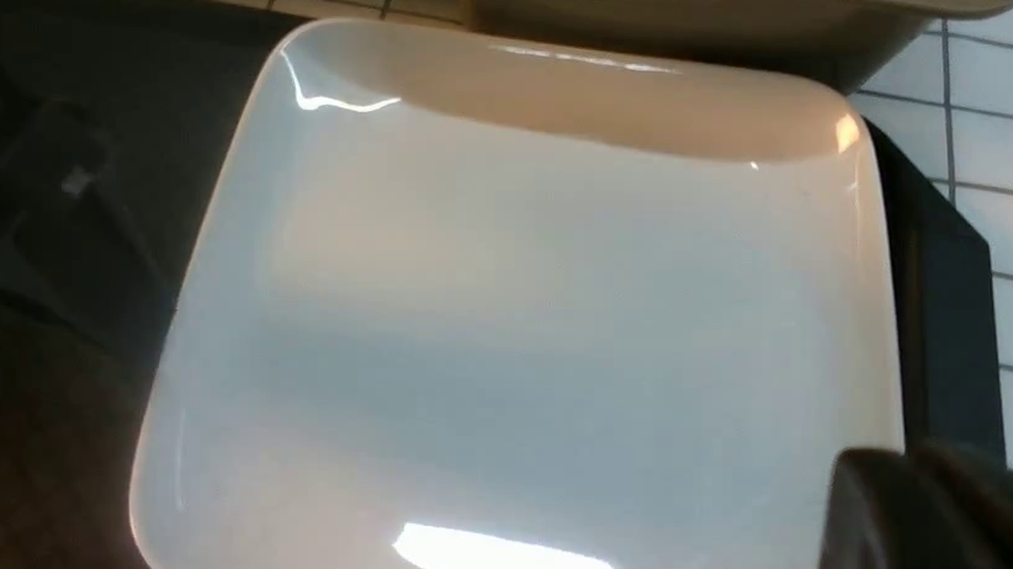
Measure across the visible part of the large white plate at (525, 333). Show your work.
True span ≈ 24.3 cm
Opposite edges: (176, 312), (900, 411)
Span in the image = √((900 − 176)² + (411 − 312)²) = 731 px
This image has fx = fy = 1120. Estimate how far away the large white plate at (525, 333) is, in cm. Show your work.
Depth = focal length × true span ÷ span in the image = 1120 × 24.3 ÷ 731 = 37.2 cm
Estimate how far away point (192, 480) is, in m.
0.353
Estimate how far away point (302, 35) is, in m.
0.423
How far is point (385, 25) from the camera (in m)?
0.428
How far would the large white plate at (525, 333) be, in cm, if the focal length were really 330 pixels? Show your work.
Depth = focal length × true span ÷ span in the image = 330 × 24.3 ÷ 731 = 11.0 cm
